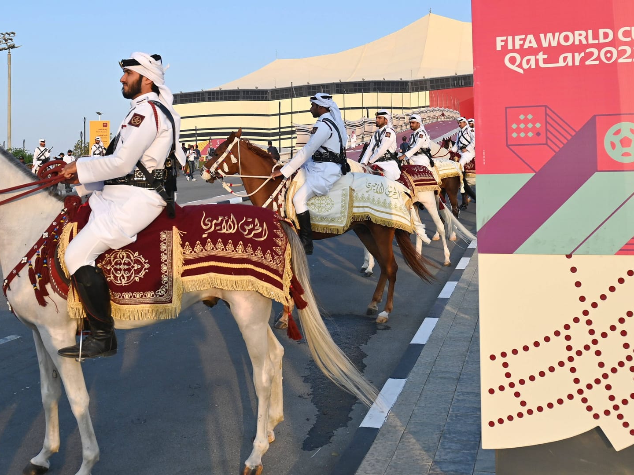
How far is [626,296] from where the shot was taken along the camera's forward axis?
3572 mm

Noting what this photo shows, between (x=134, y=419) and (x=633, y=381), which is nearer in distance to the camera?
(x=633, y=381)

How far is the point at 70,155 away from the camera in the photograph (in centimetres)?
3963

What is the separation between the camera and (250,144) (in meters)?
9.09

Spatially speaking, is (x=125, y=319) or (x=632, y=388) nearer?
(x=632, y=388)

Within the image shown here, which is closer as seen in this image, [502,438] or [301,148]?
[502,438]

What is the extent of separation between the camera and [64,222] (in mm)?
4712

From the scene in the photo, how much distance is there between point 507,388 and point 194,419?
2.80m

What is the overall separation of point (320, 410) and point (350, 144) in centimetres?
2879

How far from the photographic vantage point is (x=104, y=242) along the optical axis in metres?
4.52

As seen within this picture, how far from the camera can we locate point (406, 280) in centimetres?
1149

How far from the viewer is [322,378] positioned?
6876 mm

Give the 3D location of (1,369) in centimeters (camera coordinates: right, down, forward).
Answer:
(-301, 126, 699)

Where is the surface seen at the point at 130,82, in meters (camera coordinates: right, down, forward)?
(-1.21, -1.01, 4.78)

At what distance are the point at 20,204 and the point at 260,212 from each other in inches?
62.3

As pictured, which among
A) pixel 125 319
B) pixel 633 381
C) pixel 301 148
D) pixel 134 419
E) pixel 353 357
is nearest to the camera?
pixel 633 381

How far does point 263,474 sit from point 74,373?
1.37m

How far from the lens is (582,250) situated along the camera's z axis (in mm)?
3616

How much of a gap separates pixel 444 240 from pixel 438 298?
3.59 m

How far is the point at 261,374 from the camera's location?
4882 mm

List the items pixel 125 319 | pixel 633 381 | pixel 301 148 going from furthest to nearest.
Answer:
pixel 301 148, pixel 125 319, pixel 633 381

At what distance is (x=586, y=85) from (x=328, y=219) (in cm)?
560

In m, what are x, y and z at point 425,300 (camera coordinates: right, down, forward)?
(1.47, 0.86, 10.03)
